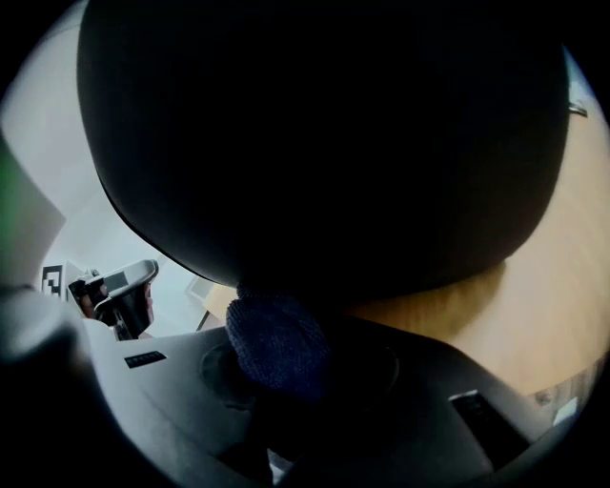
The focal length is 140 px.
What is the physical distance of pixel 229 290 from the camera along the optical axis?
0.320 metres

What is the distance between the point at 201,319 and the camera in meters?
2.383

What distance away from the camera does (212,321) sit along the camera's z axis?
86.59 inches

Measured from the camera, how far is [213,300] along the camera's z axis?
0.359 meters

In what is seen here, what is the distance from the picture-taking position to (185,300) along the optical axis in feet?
7.412

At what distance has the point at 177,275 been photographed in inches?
89.51
